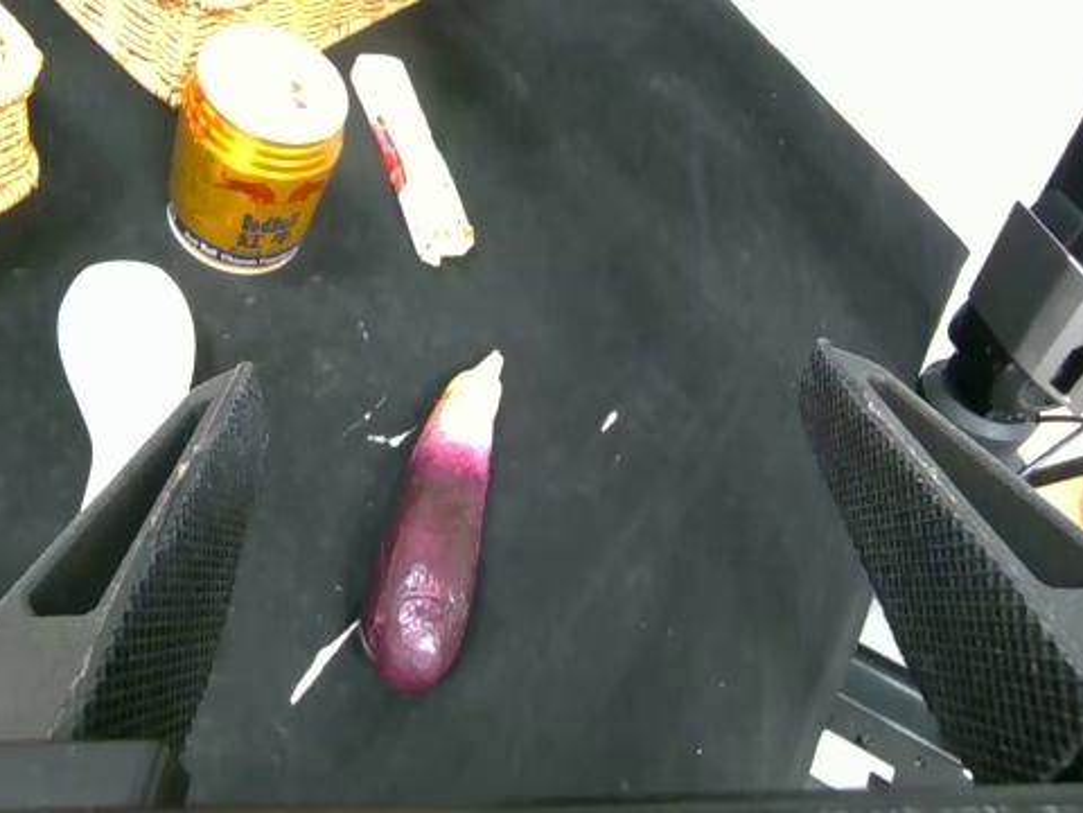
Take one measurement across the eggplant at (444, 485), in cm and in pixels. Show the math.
Physical size: about 14.5 cm
Edges: (404, 690), (467, 371)
Apparent size = sqrt((467 - 404)^2 + (690 - 371)^2) = 325 px
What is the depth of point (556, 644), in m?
0.332
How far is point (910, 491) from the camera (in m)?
0.094
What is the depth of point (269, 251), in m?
0.329
